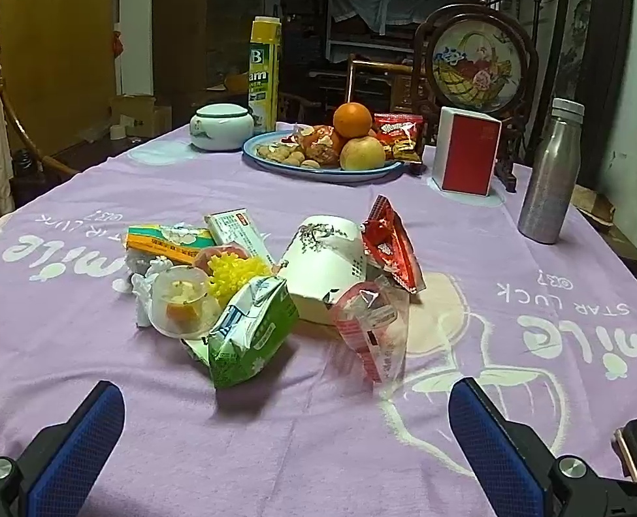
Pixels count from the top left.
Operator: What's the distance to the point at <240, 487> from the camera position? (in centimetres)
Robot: 19.6
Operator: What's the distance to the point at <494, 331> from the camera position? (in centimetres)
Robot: 35.3
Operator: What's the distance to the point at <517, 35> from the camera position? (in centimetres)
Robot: 63.7
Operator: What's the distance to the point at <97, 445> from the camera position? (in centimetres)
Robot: 8.5
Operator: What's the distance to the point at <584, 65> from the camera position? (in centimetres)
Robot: 142.7
